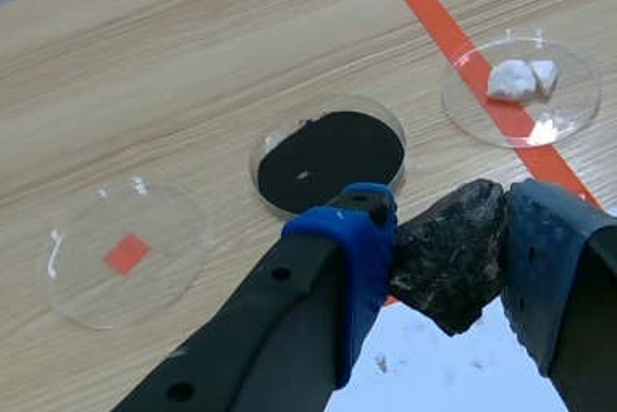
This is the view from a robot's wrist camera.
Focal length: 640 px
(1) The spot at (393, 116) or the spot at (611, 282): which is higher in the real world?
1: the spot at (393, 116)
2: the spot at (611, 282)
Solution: 2: the spot at (611, 282)
